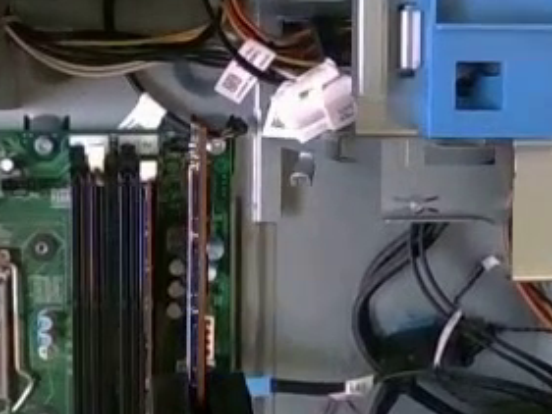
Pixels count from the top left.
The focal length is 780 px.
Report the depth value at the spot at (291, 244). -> 35.4 centimeters
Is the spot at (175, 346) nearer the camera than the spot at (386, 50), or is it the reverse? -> The spot at (386, 50)
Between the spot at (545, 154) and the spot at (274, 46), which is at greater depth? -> The spot at (274, 46)
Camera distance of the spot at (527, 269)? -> 19.6 centimeters
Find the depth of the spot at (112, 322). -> 32.1 centimeters
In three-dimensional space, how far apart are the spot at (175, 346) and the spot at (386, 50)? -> 18.3 centimeters
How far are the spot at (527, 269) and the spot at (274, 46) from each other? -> 14.1 centimeters
